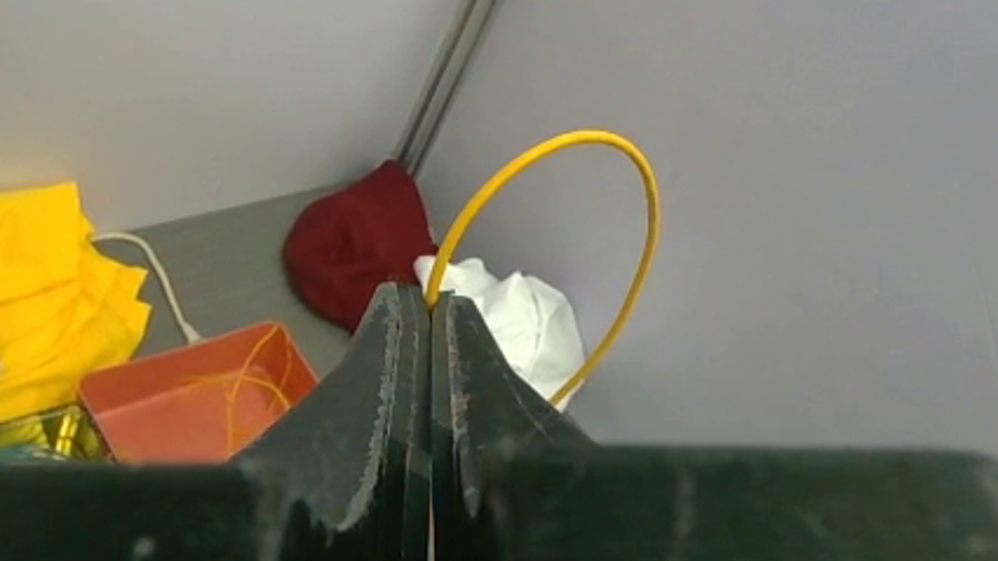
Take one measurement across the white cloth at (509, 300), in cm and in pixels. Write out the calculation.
Real size ≈ 15.4 cm
Edge pixels: (472, 258), (574, 372)
Size in pixels = √((574 − 472)² + (372 − 258)²) = 153 px
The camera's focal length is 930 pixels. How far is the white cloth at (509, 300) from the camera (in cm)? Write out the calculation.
Distance = focal length × real size / size in pixels = 930 × 15.4 / 153 = 93.6 cm
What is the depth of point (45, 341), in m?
0.725
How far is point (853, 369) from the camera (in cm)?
77.5
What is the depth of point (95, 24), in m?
0.709
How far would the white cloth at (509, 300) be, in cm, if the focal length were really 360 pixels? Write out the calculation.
Distance = focal length × real size / size in pixels = 360 × 15.4 / 153 = 36.2 cm
